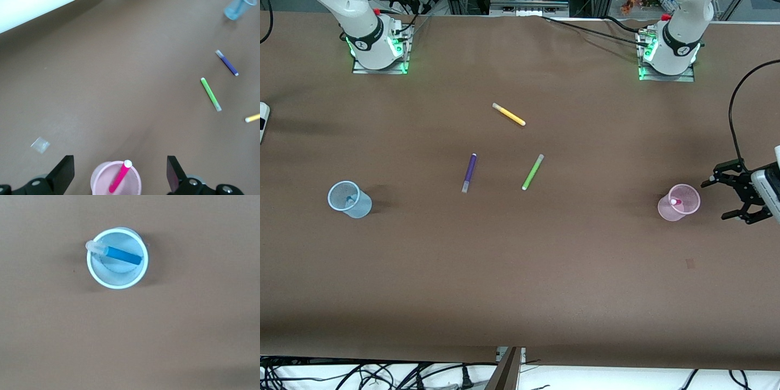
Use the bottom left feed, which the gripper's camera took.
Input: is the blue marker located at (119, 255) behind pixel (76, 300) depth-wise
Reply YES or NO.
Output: NO
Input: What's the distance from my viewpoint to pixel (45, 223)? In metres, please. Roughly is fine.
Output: About 0.58 metres
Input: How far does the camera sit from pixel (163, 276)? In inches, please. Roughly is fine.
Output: About 23 inches
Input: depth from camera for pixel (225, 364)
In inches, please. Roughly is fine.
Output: About 25 inches
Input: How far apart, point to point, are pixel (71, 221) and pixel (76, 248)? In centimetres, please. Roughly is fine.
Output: About 5 centimetres
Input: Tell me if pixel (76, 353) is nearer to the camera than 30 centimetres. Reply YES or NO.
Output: NO
